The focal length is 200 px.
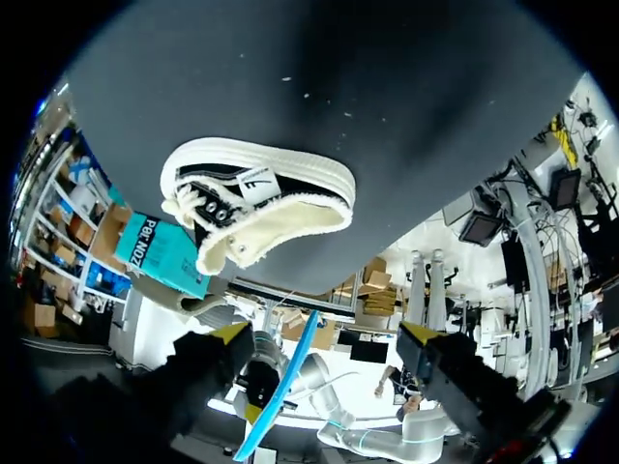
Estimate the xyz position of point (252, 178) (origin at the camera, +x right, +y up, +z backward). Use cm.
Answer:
(-6.5, 6.4, -17.4)

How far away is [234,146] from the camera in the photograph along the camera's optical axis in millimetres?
183

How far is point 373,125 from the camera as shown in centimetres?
14.9

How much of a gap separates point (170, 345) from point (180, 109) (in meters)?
3.860

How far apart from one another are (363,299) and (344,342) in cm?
78.8

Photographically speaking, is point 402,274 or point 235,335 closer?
point 235,335

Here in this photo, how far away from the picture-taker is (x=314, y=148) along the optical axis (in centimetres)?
18.6

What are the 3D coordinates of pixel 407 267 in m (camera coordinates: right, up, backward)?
(1.005, -0.235, -2.250)

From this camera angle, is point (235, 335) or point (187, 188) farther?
point (187, 188)

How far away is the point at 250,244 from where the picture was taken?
0.233 m

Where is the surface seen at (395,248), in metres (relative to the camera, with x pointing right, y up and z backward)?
(0.722, -0.015, -1.938)

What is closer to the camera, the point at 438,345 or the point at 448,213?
the point at 438,345

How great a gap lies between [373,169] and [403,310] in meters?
3.490

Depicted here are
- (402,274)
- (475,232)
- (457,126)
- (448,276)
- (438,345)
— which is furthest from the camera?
(402,274)

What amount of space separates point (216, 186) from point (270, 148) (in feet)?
0.223

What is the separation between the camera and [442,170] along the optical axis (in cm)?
17.1

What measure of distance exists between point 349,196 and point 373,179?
0.037 meters

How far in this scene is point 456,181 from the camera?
177 mm

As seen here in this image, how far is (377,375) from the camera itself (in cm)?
289.5

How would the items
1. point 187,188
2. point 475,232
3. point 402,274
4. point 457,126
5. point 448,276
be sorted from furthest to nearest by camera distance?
point 402,274 → point 448,276 → point 475,232 → point 187,188 → point 457,126

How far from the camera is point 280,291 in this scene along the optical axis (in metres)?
1.435

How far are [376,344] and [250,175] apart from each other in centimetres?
333.6

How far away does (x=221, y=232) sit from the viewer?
158 millimetres
